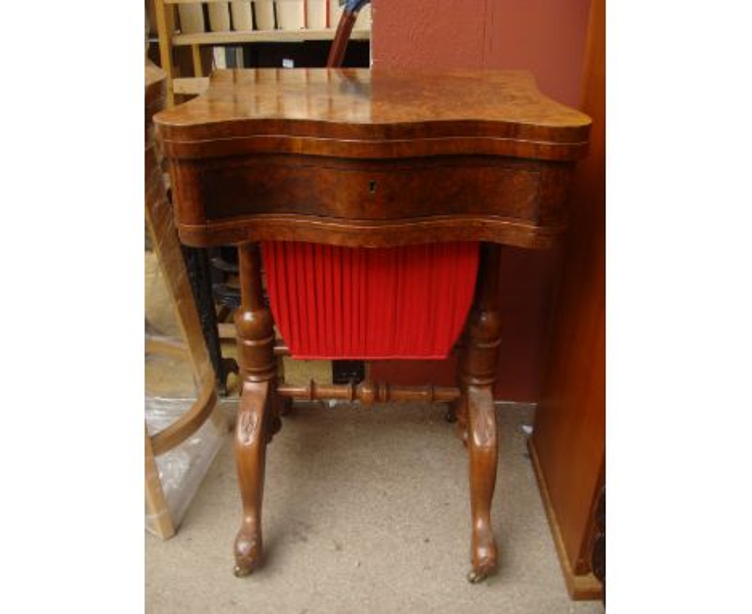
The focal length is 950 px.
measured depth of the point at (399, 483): 5.6 feet
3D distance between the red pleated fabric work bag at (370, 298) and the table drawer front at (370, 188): 0.8 feet
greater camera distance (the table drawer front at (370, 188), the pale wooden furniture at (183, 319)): the pale wooden furniture
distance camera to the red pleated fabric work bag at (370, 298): 4.7 feet
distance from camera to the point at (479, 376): 5.0 feet
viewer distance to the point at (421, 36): 5.3 feet
